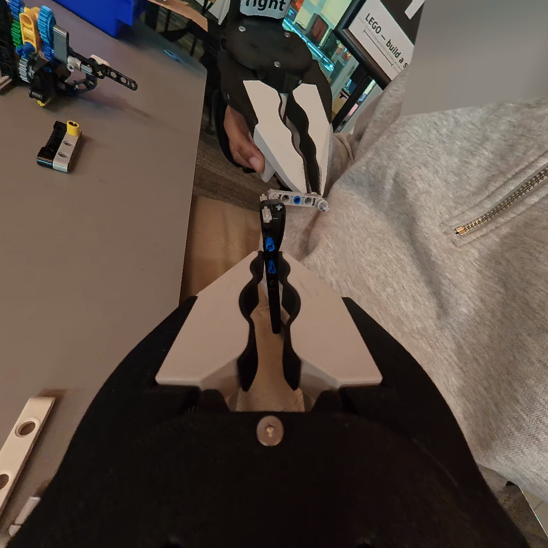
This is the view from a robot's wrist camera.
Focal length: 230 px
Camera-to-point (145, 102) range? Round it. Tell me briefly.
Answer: 11 in, roughly.
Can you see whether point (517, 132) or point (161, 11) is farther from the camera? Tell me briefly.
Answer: Probably point (161, 11).
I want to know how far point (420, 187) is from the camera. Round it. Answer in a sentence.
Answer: Its depth is about 8 in.
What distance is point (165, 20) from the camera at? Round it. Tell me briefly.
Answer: About 85 in from the camera.
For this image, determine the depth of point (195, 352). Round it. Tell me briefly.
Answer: Around 3 in.
